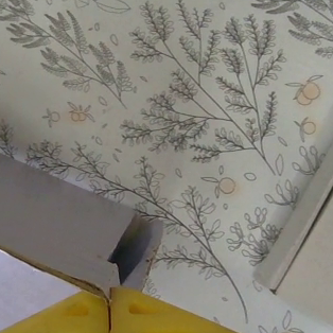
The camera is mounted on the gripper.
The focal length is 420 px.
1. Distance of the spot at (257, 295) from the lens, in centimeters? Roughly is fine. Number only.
25
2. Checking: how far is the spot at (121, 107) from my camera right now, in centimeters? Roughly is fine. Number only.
24
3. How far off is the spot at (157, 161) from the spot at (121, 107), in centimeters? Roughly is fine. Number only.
4
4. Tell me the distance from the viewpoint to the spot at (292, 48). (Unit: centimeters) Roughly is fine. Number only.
24
